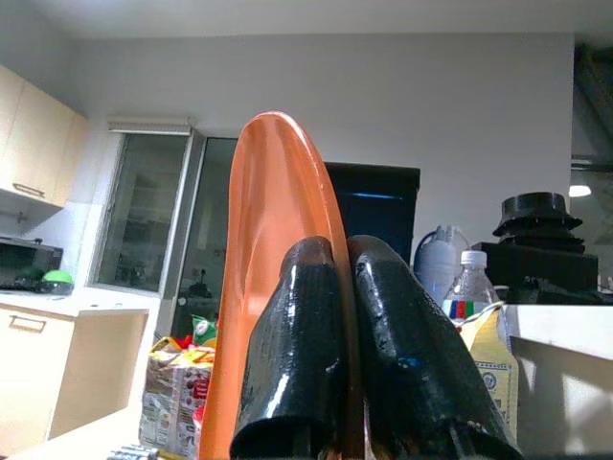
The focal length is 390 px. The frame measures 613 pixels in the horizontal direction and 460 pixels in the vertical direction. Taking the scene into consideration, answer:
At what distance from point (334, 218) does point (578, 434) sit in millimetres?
389

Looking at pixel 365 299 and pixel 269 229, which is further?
pixel 269 229

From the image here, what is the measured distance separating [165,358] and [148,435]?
3.72 inches

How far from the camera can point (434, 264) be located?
631 mm

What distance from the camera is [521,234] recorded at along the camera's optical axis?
2.927 ft

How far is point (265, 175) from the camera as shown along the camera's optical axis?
18.3cm

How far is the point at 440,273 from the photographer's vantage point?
2.027 feet

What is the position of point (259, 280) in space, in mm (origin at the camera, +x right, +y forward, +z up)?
(-24, 197, -28)

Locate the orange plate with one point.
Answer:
(274,267)

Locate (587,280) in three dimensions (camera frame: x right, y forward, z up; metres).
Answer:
(0.622, 0.848, -0.120)

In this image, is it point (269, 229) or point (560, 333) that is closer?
point (269, 229)

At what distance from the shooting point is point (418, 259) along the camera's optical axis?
25.78 inches

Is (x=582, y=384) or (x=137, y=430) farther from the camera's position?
(x=137, y=430)

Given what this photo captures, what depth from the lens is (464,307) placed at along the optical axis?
44.0 centimetres

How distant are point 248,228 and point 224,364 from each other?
0.089 meters

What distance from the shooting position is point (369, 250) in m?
0.081

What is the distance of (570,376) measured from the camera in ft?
1.203
